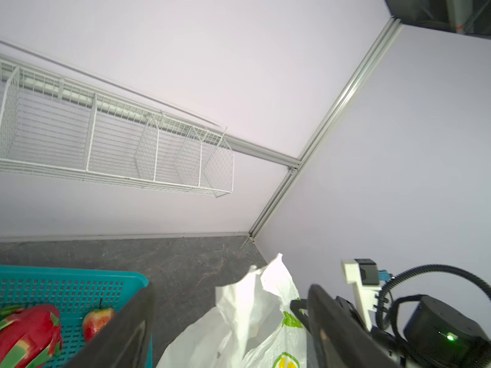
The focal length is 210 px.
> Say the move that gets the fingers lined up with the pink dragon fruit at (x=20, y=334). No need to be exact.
313 millimetres to the left, 251 millimetres down
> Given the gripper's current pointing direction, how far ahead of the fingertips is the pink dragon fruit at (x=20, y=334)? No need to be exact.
128 millimetres
